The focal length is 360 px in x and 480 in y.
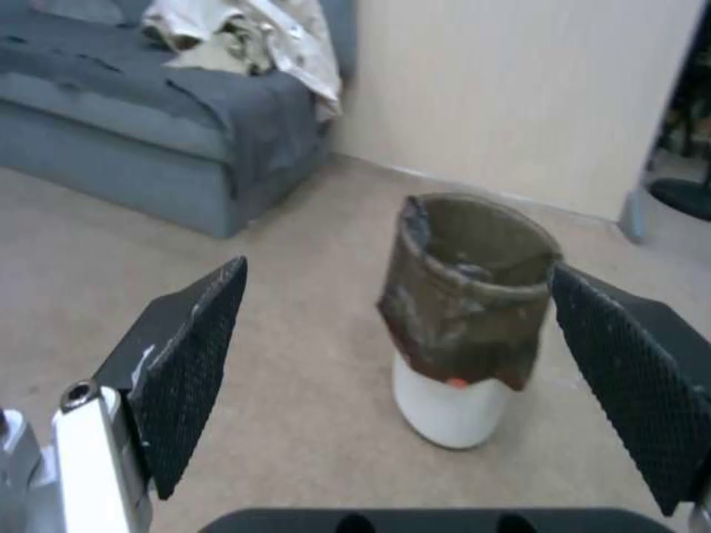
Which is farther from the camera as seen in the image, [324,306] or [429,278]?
[324,306]

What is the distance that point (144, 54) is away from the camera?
107.3cm

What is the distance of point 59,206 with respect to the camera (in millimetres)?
998

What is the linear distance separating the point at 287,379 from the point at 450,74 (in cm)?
111.5

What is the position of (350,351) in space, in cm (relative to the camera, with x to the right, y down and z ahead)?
(-1.1, 11.9, 72.7)

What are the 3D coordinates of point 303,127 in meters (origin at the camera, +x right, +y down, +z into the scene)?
(-0.168, -0.341, 1.158)

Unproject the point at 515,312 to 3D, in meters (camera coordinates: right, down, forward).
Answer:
(0.202, 0.039, 0.463)

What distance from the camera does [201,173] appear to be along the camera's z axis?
924 millimetres

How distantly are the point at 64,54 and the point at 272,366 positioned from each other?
2.837 feet

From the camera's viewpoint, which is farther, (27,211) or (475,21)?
(475,21)

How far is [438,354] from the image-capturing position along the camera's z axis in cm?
50.5

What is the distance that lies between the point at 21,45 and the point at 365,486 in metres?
1.220

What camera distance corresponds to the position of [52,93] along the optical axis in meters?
0.971

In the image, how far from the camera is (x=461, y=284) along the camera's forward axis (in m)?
0.458

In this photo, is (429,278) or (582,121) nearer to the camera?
(429,278)

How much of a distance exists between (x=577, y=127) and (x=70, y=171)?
1679 millimetres

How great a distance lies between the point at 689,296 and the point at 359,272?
971 millimetres

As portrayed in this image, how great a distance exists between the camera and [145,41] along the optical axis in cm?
123.9

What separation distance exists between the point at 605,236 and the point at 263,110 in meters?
1.217

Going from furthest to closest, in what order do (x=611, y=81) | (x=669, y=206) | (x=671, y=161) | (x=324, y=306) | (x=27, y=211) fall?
(x=671, y=161)
(x=669, y=206)
(x=611, y=81)
(x=27, y=211)
(x=324, y=306)

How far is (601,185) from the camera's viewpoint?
137.7cm

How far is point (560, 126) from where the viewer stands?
1345 mm

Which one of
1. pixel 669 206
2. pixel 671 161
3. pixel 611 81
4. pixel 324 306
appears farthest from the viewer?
pixel 671 161
